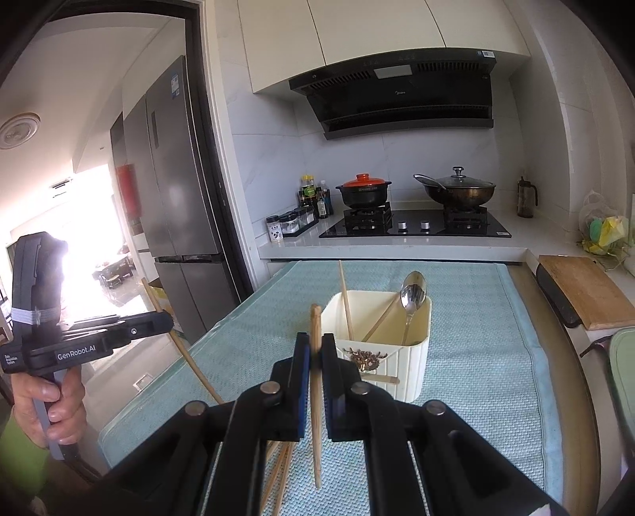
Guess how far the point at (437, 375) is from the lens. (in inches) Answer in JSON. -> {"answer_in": 13.6}
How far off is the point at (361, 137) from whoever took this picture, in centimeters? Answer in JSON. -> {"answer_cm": 113.9}
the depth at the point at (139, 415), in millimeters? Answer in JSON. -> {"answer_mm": 337}
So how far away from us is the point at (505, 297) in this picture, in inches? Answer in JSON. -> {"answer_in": 18.5}
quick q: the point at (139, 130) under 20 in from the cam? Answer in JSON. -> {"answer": false}
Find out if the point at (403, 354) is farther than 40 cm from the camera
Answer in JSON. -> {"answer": false}
